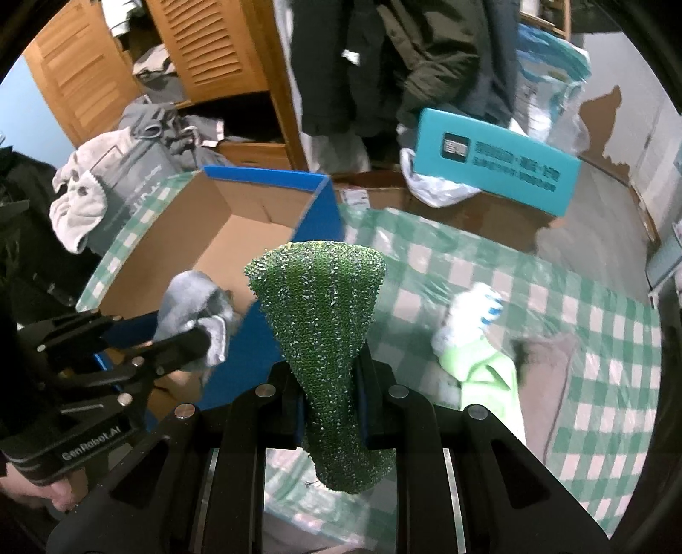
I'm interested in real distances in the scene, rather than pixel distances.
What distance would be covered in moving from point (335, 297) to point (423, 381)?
0.739ft

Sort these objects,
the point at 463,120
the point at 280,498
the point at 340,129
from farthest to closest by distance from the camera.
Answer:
the point at 340,129 → the point at 463,120 → the point at 280,498

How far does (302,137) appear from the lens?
26.85 inches

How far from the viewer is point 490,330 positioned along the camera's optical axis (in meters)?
0.268

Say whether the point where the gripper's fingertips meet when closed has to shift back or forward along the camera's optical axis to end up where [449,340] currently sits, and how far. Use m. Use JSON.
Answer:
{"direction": "forward", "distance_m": 0.115}

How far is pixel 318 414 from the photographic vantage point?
81 mm

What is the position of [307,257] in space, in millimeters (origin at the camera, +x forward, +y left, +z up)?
(85, 7, 6)

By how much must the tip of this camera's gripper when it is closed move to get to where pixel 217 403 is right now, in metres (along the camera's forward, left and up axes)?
(0.055, 0.094, -0.068)

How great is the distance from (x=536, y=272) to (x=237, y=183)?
0.434 m

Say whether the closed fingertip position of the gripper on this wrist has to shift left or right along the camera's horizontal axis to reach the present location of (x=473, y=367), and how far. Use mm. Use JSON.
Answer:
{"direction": "right", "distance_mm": 143}

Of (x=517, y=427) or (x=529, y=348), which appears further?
(x=529, y=348)

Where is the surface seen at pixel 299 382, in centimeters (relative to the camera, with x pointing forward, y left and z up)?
(8.3, 1.0, -3.6)

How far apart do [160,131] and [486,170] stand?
0.764 metres

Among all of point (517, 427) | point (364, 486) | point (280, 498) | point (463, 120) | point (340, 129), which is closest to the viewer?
point (364, 486)

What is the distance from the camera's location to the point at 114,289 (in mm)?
262

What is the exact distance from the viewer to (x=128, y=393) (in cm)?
8.2

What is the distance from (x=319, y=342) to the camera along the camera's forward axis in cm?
8.1

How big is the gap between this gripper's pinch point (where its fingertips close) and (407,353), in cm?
17.3

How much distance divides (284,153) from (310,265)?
842 millimetres

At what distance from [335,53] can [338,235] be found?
0.413 metres

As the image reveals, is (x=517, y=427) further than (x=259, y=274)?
Yes

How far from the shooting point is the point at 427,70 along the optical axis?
333mm

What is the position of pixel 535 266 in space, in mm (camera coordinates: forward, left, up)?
(274, -276, 12)

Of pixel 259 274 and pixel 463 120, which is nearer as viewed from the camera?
pixel 259 274

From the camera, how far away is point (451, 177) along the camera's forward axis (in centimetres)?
44.4

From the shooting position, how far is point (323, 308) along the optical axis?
83 mm

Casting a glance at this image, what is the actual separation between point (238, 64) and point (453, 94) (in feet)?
1.935
